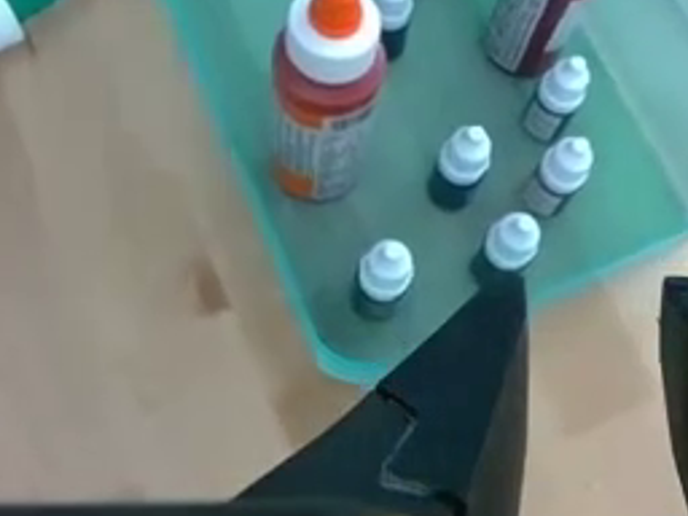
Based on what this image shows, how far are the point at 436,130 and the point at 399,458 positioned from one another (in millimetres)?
301

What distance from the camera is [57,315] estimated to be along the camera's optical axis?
32.1 centimetres

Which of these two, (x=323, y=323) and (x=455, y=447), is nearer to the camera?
(x=455, y=447)

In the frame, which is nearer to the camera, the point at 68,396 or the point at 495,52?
the point at 68,396

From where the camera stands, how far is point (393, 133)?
0.356 metres

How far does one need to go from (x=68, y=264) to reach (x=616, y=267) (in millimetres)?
201

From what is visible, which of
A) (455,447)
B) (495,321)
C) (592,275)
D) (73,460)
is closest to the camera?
(455,447)

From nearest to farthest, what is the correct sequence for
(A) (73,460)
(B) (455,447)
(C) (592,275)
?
(B) (455,447)
(A) (73,460)
(C) (592,275)

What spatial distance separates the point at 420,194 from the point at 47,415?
148mm

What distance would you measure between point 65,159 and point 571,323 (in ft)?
0.642

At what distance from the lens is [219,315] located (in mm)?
324

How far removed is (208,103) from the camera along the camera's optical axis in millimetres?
354

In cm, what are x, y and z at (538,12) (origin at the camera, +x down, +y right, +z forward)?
(-9.4, 7.4, 32.3)

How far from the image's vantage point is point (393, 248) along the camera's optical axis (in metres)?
0.292

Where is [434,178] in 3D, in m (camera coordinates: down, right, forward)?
(-0.030, 0.035, 0.333)

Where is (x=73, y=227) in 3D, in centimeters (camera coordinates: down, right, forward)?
(-1.2, -9.2, 33.2)

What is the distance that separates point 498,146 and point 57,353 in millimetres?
177

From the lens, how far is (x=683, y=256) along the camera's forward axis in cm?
34.8

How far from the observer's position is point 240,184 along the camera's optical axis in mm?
343

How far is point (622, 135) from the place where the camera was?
14.29 inches

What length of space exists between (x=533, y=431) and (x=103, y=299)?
157 millimetres

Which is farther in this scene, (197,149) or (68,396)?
(197,149)

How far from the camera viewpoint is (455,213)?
34.5cm
